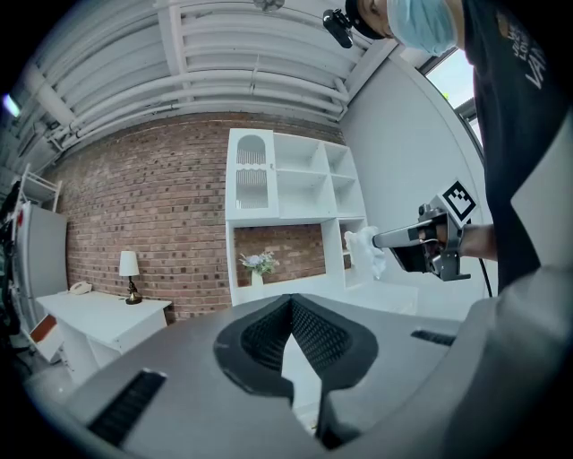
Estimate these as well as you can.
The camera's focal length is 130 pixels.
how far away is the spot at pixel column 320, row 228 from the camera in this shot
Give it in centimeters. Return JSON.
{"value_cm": 121.5}
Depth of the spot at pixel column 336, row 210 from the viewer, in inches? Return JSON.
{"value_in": 36.4}
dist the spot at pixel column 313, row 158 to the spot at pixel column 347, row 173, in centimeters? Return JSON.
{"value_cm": 33.8}
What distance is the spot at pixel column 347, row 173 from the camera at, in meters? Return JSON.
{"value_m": 1.123}
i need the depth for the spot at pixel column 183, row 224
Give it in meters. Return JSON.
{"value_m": 0.904}
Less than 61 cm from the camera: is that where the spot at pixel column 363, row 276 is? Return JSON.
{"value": false}
